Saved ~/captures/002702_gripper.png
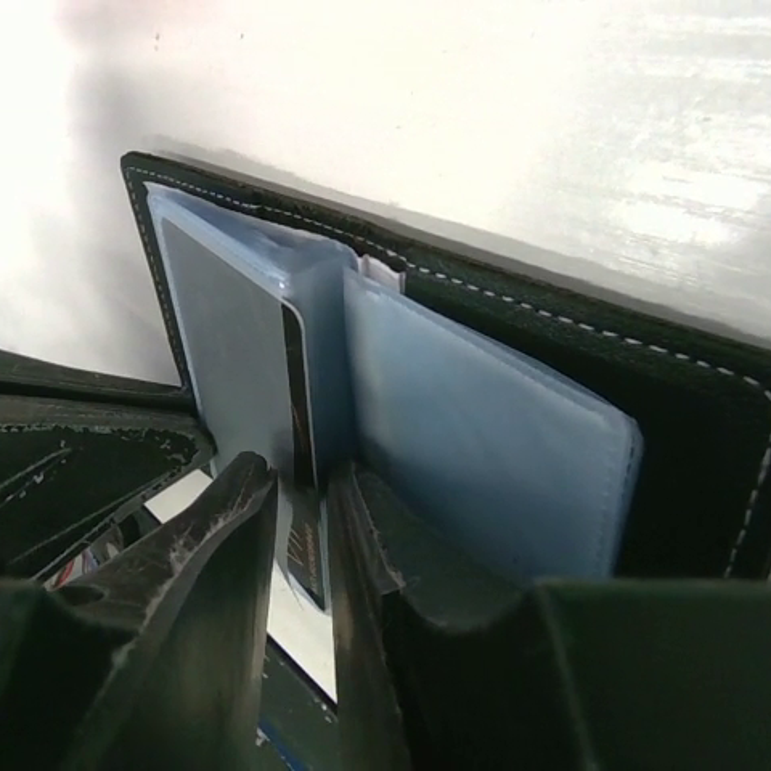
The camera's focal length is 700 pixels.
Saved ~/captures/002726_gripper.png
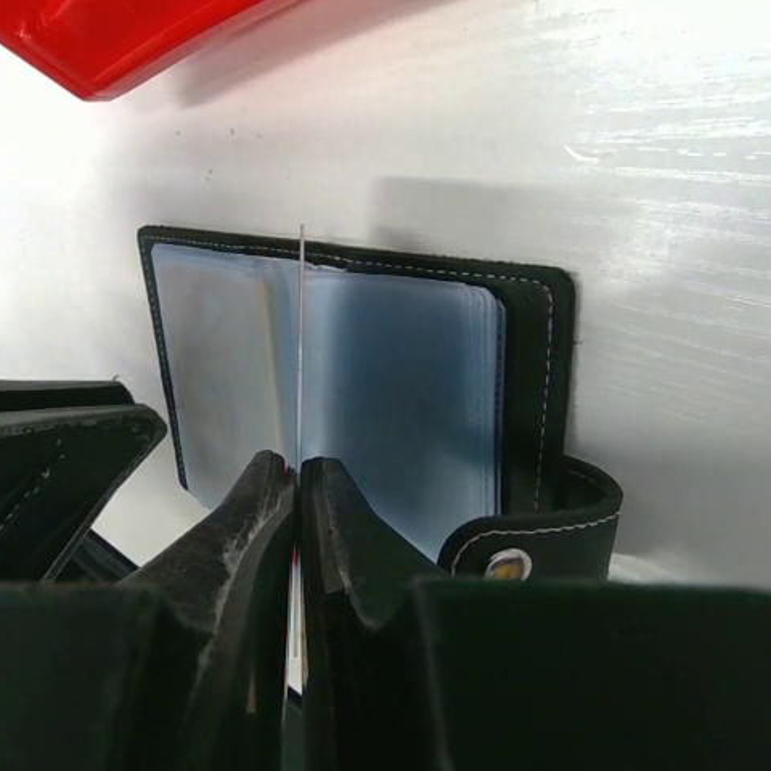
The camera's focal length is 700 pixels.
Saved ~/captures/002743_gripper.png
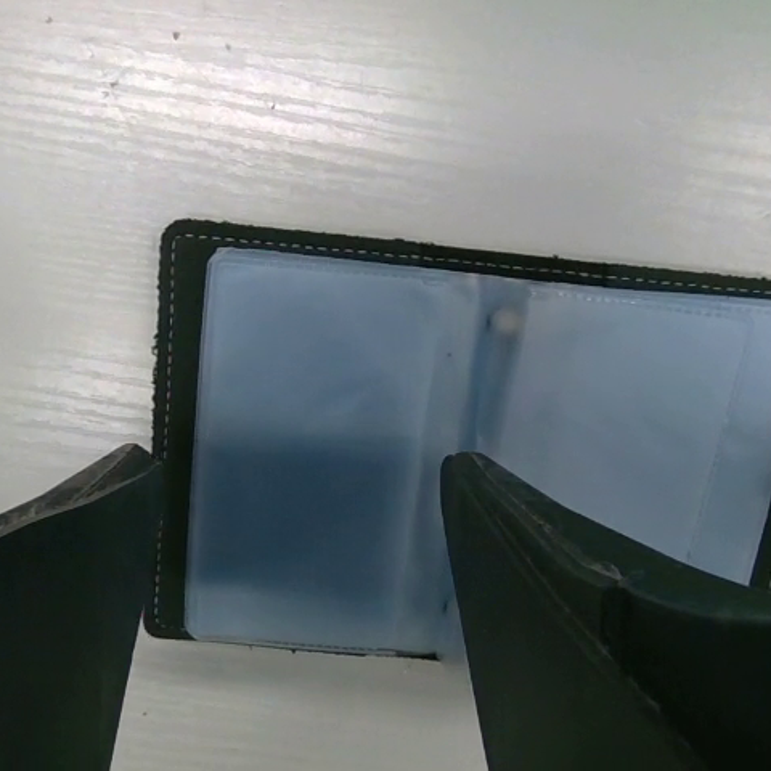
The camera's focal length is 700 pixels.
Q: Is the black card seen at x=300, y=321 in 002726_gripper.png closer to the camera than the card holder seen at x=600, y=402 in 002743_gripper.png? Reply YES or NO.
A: NO
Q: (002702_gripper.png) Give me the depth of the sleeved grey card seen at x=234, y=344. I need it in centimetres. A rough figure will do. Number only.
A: 15
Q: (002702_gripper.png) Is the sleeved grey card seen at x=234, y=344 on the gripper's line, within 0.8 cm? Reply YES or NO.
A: NO
